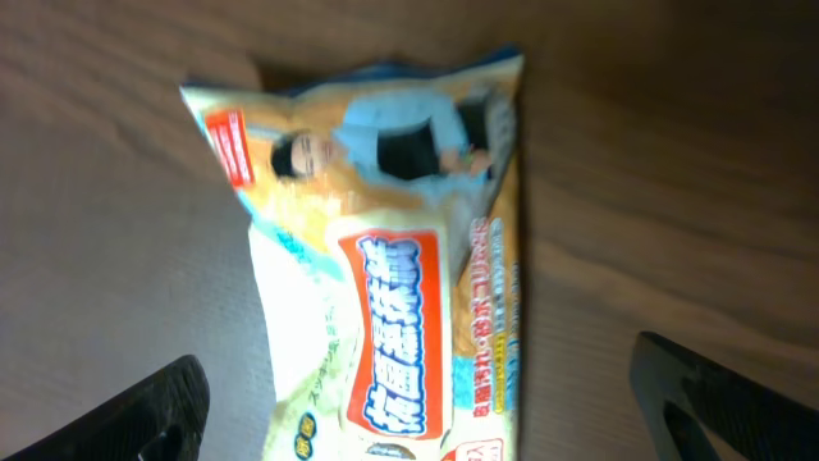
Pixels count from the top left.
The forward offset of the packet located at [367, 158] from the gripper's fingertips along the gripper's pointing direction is 3 inches.
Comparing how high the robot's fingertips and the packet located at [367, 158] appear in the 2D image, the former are lower.
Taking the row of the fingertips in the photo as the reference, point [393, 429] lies below it.
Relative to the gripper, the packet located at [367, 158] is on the left.
